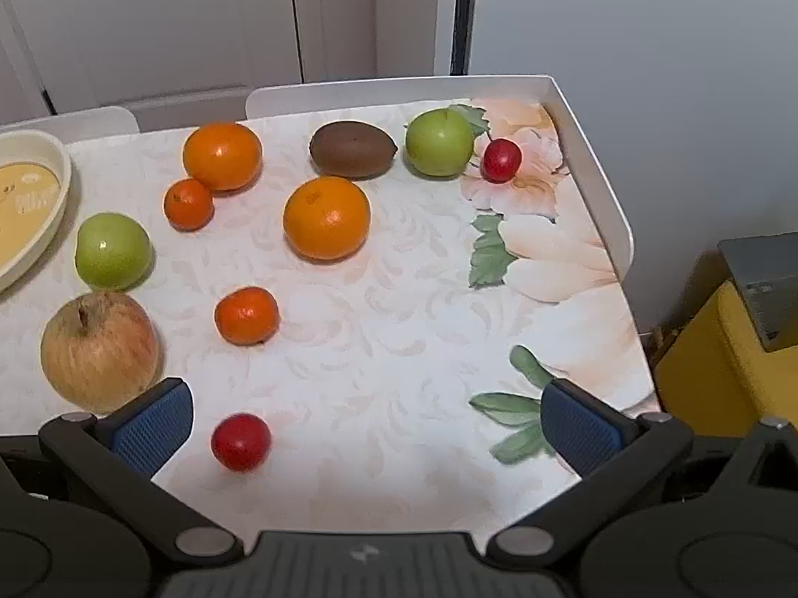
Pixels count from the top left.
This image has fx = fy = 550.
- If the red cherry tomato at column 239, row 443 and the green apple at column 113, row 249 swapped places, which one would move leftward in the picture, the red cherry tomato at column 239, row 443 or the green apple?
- The red cherry tomato.
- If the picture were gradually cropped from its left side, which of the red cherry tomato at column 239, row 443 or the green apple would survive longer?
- The red cherry tomato.
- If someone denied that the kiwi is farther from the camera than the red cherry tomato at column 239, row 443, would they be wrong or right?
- Wrong.
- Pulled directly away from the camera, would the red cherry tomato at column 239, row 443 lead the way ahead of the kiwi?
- No.
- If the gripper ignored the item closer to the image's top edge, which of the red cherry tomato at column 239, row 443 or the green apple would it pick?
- The red cherry tomato.
